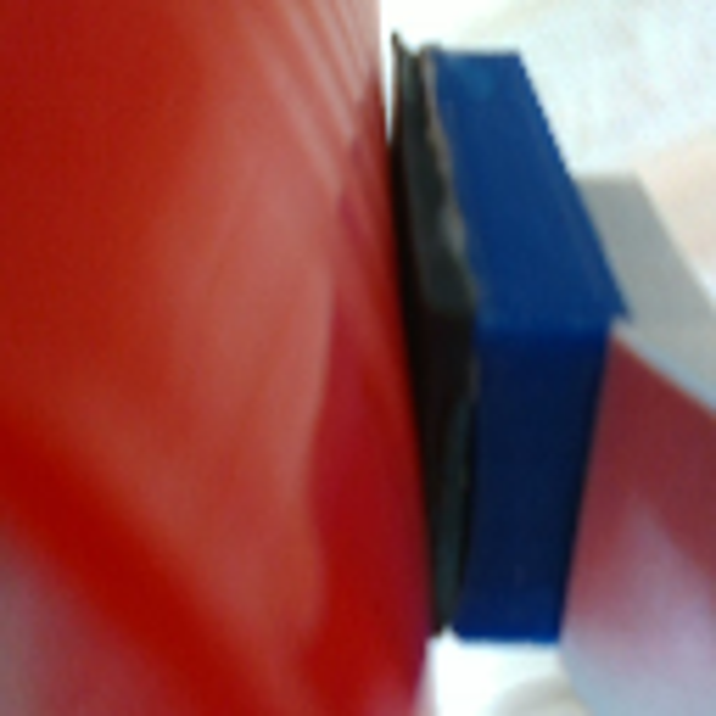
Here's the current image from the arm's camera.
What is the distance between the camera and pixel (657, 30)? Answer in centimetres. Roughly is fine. 15
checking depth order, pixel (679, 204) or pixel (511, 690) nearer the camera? pixel (679, 204)
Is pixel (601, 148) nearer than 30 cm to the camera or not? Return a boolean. True
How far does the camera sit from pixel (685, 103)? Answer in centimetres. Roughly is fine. 16
